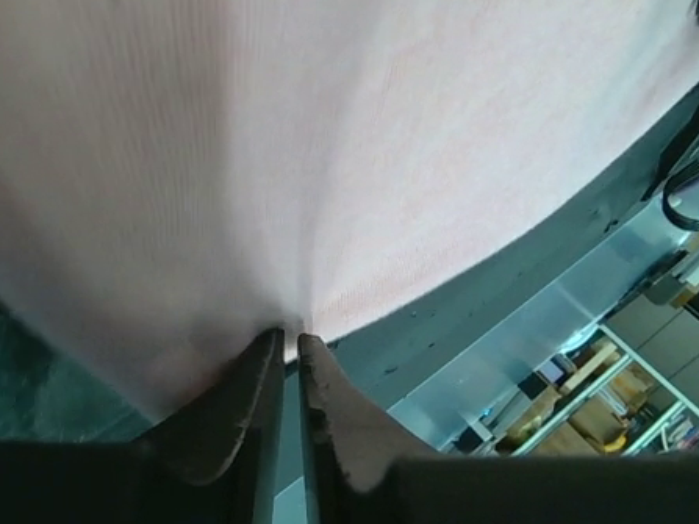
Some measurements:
Would the spot at pixel (415, 351) be more than 21 centimetres from the camera in this shot? Reply YES or NO.
YES
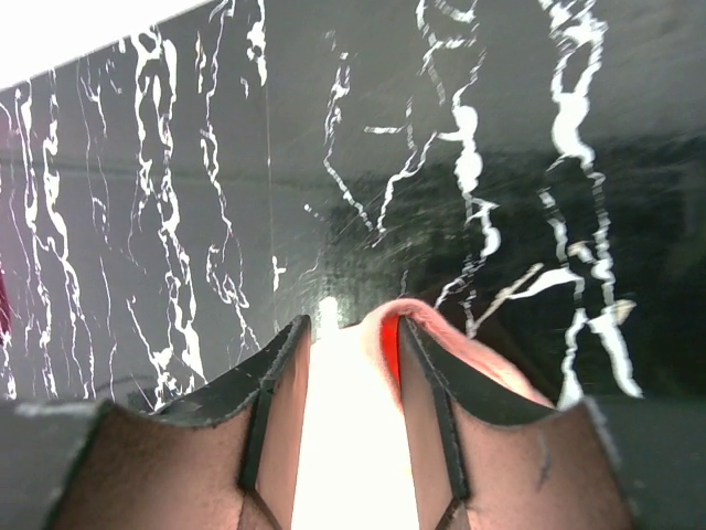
Would the spot at pixel (503, 363) be more than 20 centimetres from the camera in this shot? Reply YES or NO.
NO
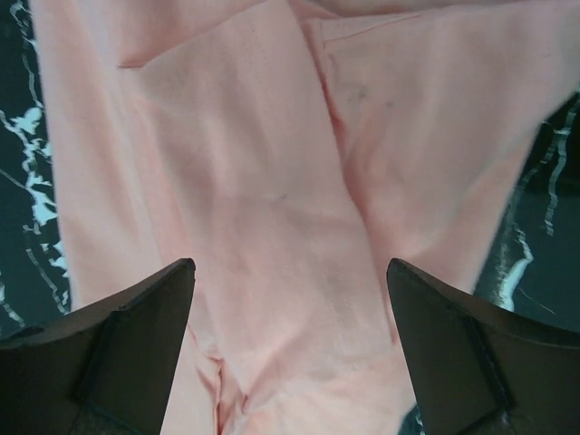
Would the spot at pixel (34, 208) be more than 9 centimetres from the camera in this shot? Reply YES or NO.
YES
